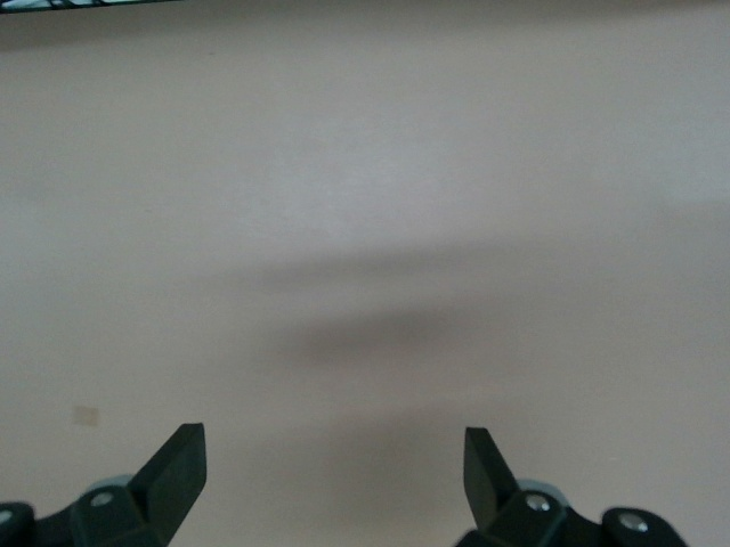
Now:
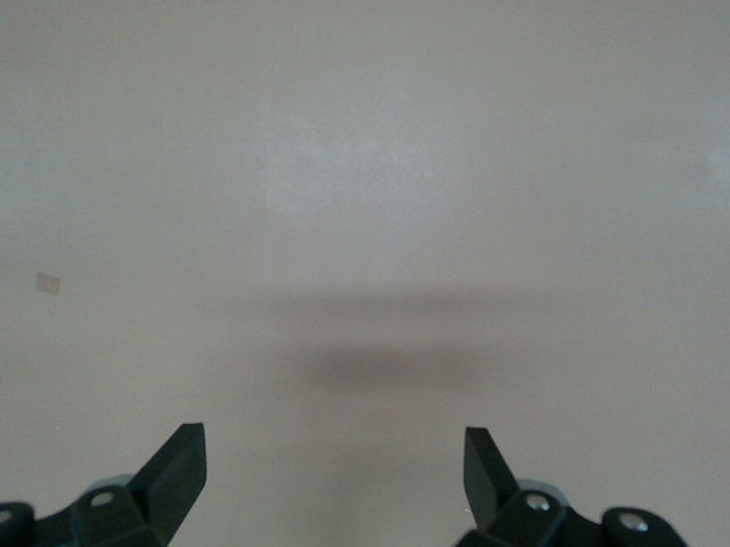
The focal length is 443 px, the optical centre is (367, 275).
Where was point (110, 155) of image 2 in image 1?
[137, 278]
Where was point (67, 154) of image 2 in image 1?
[93, 282]
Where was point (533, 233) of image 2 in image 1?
[582, 305]
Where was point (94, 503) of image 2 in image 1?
on the gripper
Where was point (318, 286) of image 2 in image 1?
[369, 385]
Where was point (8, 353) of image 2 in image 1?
[52, 493]
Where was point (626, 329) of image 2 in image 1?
[685, 389]
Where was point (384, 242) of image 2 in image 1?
[433, 333]
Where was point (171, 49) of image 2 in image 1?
[190, 163]
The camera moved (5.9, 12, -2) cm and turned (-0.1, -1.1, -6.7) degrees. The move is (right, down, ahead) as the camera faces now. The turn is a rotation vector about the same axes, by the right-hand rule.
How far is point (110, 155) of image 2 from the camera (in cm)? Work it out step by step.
In image 1: (137, 278)
Lens distortion: small
Corrected for the turn = (137, 278) rotated by (0.1, 1.1, 6.7) degrees = (149, 251)
Shift in y = 251 - 155 = 96 px
Pixels from centre = 251 - 275 = -24 px
Depth = (focal length · move down - pixels from centre · move ahead) / shift = (443 · 12 - (-24) · (-2)) / 96 = (5316 - 48) / 96 = 5268 / 96 = 54.9 cm
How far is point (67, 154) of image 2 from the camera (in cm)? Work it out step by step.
In image 1: (93, 282)
Lens distortion: small
Corrected for the turn = (93, 282) rotated by (0.1, 1.1, 6.7) degrees = (106, 250)
Shift in y = 250 - 154 = 96 px
Pixels from centre = 250 - 275 = -25 px
Depth = (focal length · move down - pixels from centre · move ahead) / shift = (443 · 12 - (-25) · (-2)) / 96 = (5316 - 50) / 96 = 5266 / 96 = 54.9 cm
